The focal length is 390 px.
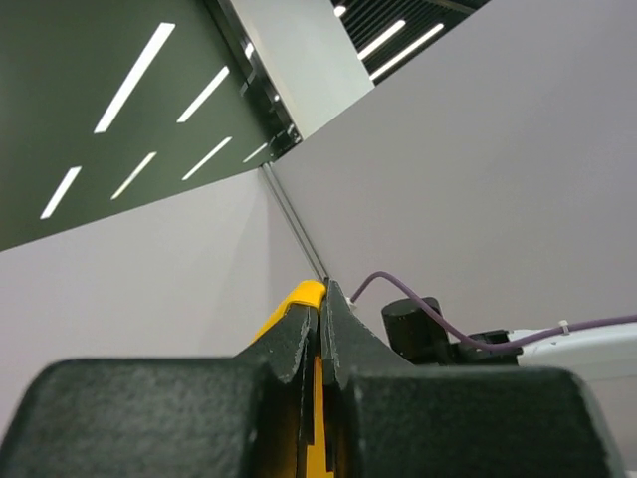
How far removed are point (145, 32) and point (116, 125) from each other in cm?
81.1

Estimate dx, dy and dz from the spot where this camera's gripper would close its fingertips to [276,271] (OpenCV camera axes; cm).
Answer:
(-12.1, 6.0, 85.8)

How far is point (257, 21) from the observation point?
2083mm

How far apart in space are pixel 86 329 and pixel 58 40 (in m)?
2.09

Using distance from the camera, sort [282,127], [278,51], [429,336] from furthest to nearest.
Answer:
[282,127]
[278,51]
[429,336]

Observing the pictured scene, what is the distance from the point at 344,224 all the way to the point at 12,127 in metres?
2.44

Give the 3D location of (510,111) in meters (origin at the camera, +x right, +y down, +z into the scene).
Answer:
(0.343, -0.240, 0.712)

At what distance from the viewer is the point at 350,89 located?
2428 mm

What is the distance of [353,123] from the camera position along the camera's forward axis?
920mm

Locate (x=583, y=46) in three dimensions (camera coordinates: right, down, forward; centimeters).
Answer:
(41.9, -31.4, 62.0)

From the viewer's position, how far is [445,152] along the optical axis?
0.81 metres

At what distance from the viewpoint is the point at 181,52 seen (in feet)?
8.59

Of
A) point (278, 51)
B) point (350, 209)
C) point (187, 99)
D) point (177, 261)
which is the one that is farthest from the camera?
point (187, 99)

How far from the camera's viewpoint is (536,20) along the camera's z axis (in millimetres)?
647

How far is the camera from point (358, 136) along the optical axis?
922 millimetres

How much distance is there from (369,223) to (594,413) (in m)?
0.94

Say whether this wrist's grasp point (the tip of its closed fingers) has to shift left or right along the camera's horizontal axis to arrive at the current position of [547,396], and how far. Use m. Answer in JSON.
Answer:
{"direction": "right", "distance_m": 0.020}

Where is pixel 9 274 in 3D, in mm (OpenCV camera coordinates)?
(-513, 54, 627)

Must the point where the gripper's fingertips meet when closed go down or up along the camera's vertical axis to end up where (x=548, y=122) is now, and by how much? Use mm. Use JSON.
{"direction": "up", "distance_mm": 227}

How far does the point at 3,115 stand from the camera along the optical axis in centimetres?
222.5

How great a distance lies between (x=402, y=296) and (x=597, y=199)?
18.57 inches

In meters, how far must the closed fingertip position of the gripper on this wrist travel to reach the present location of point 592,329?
0.42

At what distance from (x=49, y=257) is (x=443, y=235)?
769 mm

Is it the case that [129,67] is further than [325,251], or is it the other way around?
[129,67]

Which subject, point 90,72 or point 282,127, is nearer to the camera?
point 90,72

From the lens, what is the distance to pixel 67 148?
2769 millimetres

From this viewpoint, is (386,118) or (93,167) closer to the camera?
(386,118)
